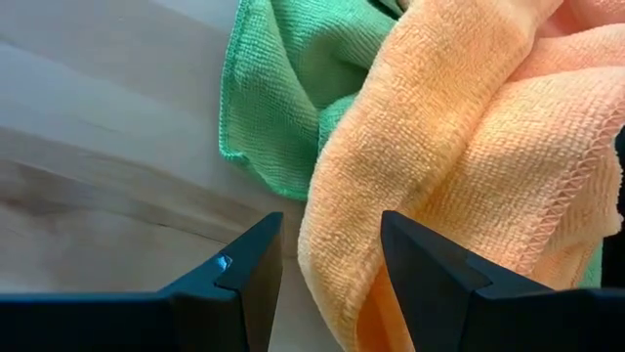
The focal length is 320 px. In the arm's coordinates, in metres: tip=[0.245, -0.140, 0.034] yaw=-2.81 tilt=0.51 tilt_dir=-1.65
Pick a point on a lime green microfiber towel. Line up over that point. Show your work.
Lime green microfiber towel: pixel (305, 44)
Where the gripper would land: (334, 227)
Offset right in the picture ≈ -0.006 m
Offset up in the picture ≈ 0.083 m
Picture right, in the arm's axes = (cos(yaw), sin(yaw)) = (cos(-2.81), sin(-2.81)) = (-0.946, -0.326)
Picture up, in the arm's axes = (-sin(yaw), cos(yaw)) = (0.326, -0.946)
Move = offset right · picture right + offset up · picture up = -0.006 · (-0.946, -0.326) + 0.083 · (0.326, -0.946) = (0.033, -0.077) m
New position = tip + move = (0.245, -0.140) + (0.033, -0.077) = (0.278, -0.217) m
Length of the move = √(0.033² + (-0.077)²) = 0.084 m
Lined up already (within 0.02 m)? 0.084 ≥ 0.02, so no
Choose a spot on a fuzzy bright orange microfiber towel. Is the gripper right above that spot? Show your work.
Fuzzy bright orange microfiber towel: pixel (476, 153)
Where the gripper would land: (334, 227)
Offset right in the picture ≈ 0.046 m
Offset up in the picture ≈ 0.025 m
Picture right, in the arm's axes = (cos(yaw), sin(yaw)) = (cos(-2.81), sin(-2.81)) = (-0.946, -0.326)
Picture up, in the arm's axes = (-sin(yaw), cos(yaw)) = (0.326, -0.946)
Move = offset right · picture right + offset up · picture up = 0.046 · (-0.946, -0.326) + 0.025 · (0.326, -0.946) = (-0.035, -0.039) m
New position = tip + move = (0.245, -0.140) + (-0.035, -0.039) = (0.210, -0.179) m
Length of the move = √((-0.035)² + (-0.039)²) = 0.052 m
Lined up (within 0.02 m)? 0.052 ≥ 0.02, so no
